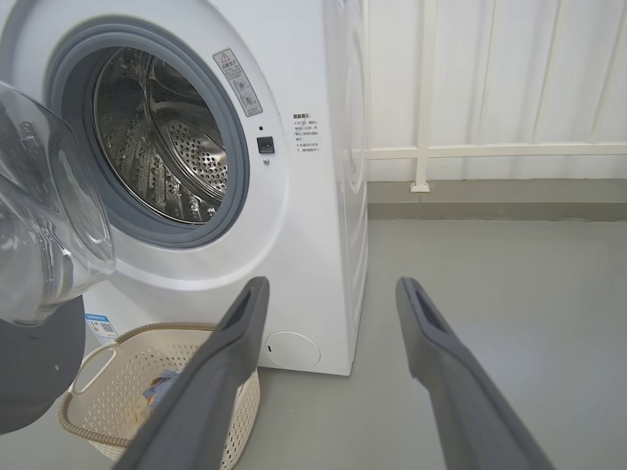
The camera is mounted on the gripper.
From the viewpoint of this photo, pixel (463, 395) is 6.4 cm away.
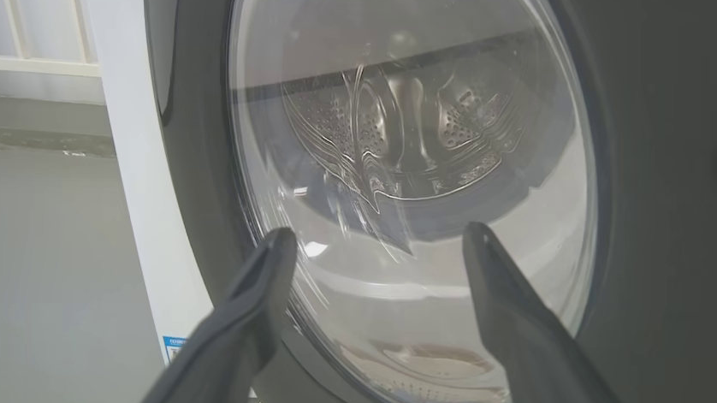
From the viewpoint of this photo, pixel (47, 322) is 72.2 cm away.
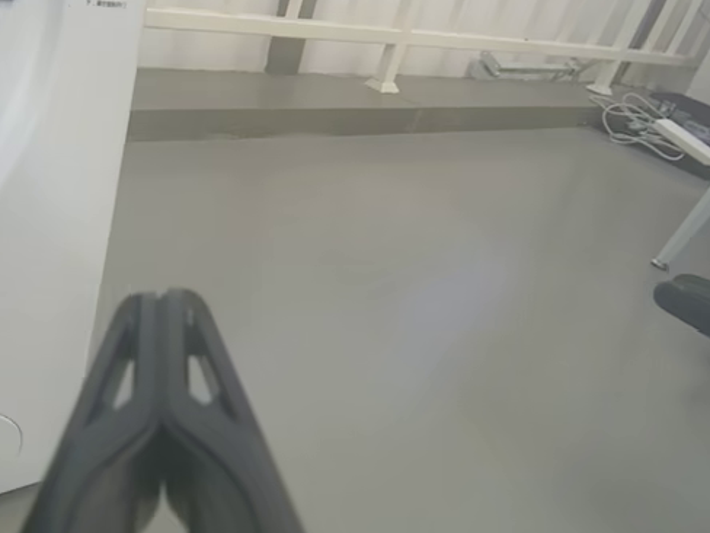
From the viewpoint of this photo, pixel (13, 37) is 38.1 cm away.
